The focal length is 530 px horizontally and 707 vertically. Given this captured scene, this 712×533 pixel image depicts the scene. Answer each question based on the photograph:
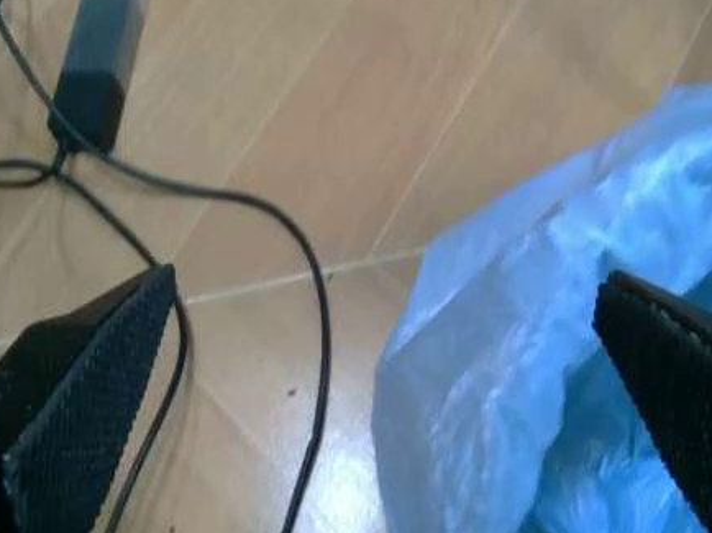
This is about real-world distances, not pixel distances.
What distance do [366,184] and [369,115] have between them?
0.173 feet

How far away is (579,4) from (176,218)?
0.393 m

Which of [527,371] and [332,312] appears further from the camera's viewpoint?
[332,312]

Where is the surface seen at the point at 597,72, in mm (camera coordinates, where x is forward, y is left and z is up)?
(469, -211, 127)

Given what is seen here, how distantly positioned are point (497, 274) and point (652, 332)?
0.214 feet

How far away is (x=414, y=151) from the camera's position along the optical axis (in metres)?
0.463

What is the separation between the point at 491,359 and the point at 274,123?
1.205 ft

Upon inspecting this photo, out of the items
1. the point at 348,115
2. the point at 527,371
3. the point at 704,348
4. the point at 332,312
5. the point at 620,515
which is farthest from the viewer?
the point at 348,115

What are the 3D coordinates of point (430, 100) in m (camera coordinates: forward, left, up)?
(0.476, -0.066, 0.111)

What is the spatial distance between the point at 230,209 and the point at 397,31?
20.0cm

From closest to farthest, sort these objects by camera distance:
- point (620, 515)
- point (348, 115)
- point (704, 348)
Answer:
point (704, 348), point (620, 515), point (348, 115)

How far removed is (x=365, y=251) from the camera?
17.25 inches

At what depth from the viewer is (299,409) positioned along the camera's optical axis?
0.403m

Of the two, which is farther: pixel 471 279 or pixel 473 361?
pixel 471 279

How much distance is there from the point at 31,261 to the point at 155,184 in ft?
0.394

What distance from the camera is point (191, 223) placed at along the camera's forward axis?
0.460m

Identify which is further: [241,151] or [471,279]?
[241,151]

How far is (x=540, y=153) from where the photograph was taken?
451 millimetres

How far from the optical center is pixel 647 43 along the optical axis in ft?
1.558

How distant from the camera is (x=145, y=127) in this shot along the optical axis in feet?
1.631

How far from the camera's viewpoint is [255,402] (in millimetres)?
407

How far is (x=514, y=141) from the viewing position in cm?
45.7

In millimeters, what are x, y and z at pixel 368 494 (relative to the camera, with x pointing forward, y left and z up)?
(381, -9, -123)
